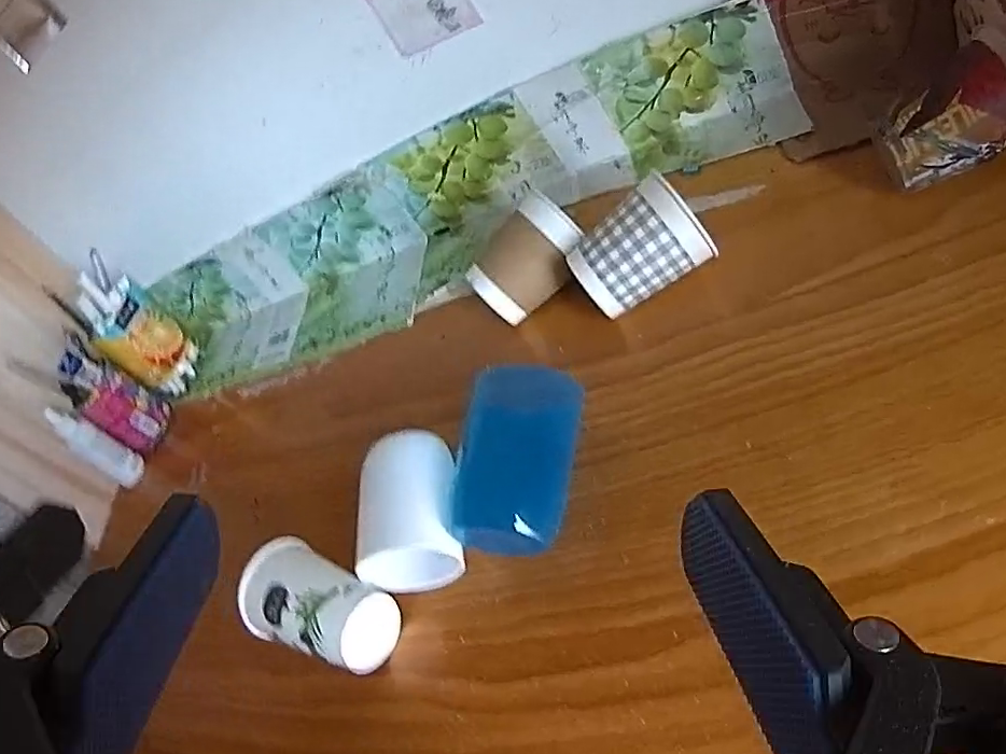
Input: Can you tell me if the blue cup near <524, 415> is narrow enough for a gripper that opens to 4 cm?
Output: nope
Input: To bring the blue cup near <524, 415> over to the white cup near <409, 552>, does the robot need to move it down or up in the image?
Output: down
